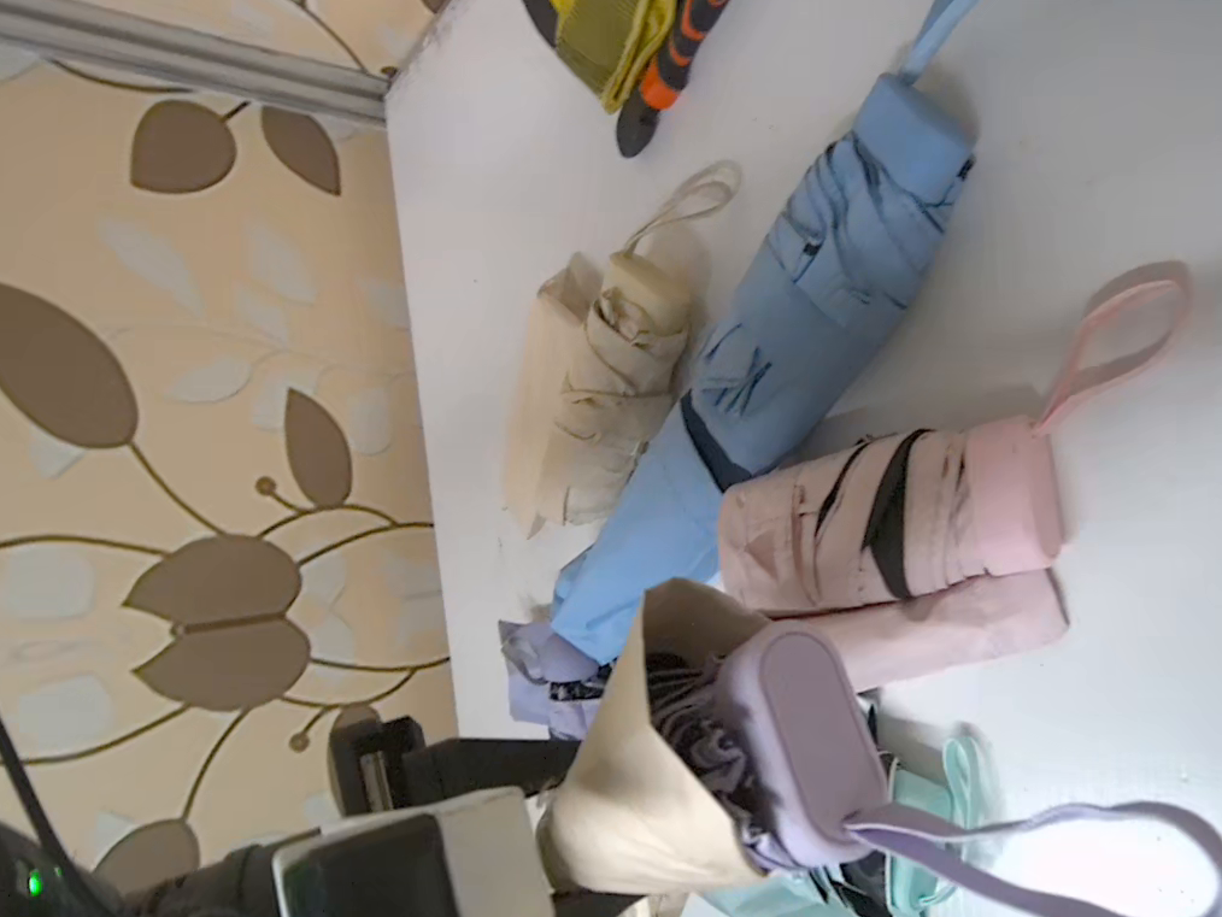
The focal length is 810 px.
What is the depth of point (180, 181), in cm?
73.4
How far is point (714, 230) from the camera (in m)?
0.431
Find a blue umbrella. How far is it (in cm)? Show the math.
Pixel: (853, 239)
Endpoints: (770, 231), (904, 312)
Apparent span = √((904 - 770)² + (312 - 231)²) = 157 px
Actual span ≈ 6.7 cm
Depth = focal length · actual span / apparent span = 810 · 6.7 / 157 = 34.6 cm
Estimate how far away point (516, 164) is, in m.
0.597
